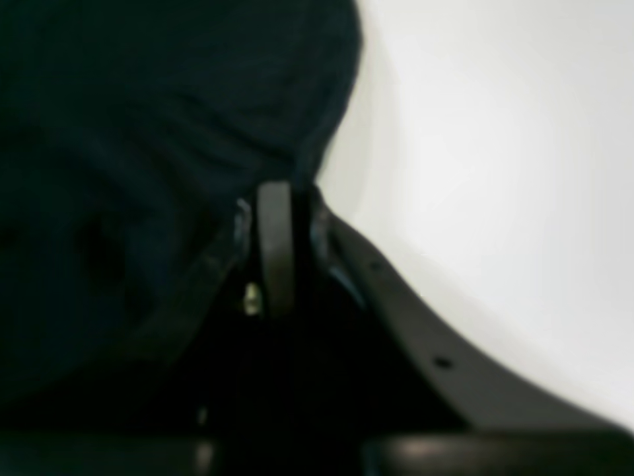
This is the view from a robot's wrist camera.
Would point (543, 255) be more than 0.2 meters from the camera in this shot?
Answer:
No.
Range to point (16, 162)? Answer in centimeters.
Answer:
13.9 centimeters.
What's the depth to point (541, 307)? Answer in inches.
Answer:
4.4 inches.
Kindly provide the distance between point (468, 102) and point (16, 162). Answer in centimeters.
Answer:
17.5 centimeters.
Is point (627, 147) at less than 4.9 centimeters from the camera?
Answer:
No.
